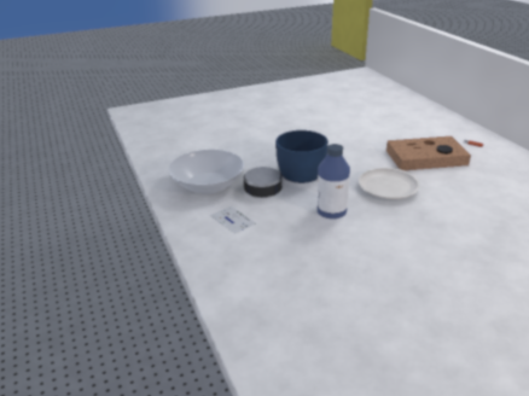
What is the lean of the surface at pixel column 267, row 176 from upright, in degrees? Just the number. 89
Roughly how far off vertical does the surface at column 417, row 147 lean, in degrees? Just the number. 90
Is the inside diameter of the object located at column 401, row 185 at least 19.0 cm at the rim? No
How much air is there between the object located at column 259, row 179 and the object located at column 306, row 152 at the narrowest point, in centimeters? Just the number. 1.3
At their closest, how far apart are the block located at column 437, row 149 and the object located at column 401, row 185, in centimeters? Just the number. 2.1
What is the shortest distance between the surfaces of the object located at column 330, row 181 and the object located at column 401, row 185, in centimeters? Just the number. 6.3
